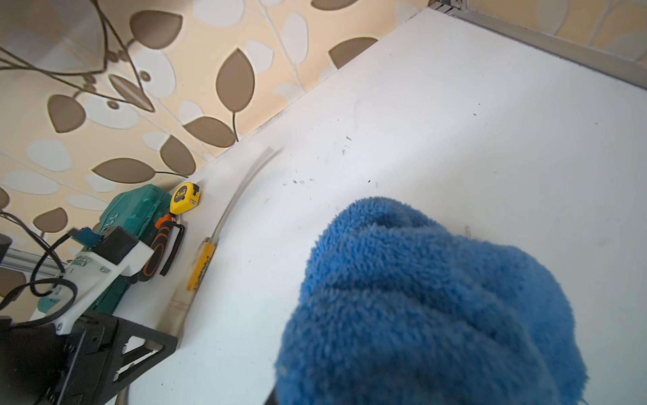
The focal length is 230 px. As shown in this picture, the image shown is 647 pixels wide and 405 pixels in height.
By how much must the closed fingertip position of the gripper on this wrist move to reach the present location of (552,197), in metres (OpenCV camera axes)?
(0.174, -0.051, 0.082)

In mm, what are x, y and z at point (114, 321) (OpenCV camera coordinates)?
(-217, 117, 230)

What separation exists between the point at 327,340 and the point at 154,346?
31.5 cm

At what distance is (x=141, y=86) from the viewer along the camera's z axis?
1.390 ft

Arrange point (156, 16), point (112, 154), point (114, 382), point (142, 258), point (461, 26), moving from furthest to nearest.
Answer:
point (112, 154), point (156, 16), point (461, 26), point (142, 258), point (114, 382)

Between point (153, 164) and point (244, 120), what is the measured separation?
0.238 meters

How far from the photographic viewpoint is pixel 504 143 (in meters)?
0.217

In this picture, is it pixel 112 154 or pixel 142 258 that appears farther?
pixel 112 154

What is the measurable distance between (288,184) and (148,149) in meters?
0.383

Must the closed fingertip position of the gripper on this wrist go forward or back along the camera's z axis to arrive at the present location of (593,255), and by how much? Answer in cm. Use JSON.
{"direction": "forward", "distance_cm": 5.4}

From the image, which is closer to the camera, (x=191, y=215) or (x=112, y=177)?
(x=191, y=215)

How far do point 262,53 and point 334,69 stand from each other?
14.7 centimetres

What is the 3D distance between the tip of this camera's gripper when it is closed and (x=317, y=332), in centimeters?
3.7

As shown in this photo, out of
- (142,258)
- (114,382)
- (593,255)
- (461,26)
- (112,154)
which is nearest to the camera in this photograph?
(593,255)

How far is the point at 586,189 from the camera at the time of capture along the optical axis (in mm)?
169

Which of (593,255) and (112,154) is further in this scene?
(112,154)

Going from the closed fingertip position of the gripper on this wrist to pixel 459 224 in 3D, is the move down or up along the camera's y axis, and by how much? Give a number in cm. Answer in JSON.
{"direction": "up", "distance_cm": 2.9}

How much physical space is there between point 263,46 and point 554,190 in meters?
0.469

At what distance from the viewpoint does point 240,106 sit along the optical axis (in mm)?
487

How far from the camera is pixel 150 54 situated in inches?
15.59

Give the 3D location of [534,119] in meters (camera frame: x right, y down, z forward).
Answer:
(0.197, -0.070, 0.217)

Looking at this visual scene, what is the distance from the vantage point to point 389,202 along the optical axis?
9.4 cm

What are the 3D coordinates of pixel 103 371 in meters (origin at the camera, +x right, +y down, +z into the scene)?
(-0.208, 0.149, 0.210)

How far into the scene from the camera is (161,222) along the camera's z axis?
0.439 m

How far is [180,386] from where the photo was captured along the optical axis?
0.249m

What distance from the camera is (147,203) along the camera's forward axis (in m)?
0.454

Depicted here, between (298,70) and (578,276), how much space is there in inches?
19.16
